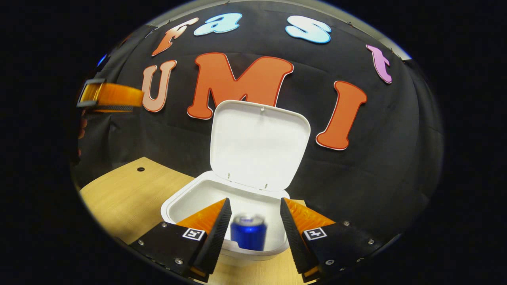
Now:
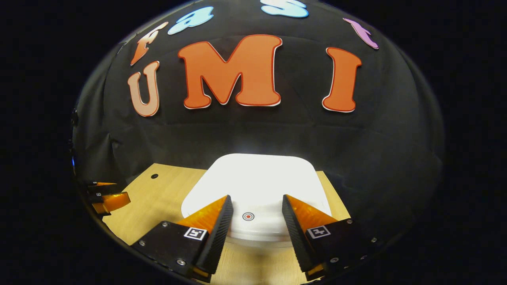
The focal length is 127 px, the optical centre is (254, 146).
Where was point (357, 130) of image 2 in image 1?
[346, 167]
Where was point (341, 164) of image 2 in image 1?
[323, 197]
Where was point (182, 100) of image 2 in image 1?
[186, 106]
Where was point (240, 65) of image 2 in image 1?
[248, 86]
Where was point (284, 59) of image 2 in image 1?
[290, 87]
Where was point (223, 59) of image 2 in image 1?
[234, 77]
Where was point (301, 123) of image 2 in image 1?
hidden
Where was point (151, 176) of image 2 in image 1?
[137, 168]
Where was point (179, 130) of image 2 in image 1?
[176, 134]
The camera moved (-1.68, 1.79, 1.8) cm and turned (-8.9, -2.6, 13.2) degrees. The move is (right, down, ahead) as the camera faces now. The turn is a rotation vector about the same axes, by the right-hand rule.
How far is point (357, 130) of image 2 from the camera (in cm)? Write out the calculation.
Match in image 1: (346, 167)
Lens distortion: too large to triangulate
Depth by eye ≈ 41.5 cm
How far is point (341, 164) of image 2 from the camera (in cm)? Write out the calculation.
Match in image 1: (323, 197)
Lens distortion: too large to triangulate
Depth by eye ≈ 54.4 cm
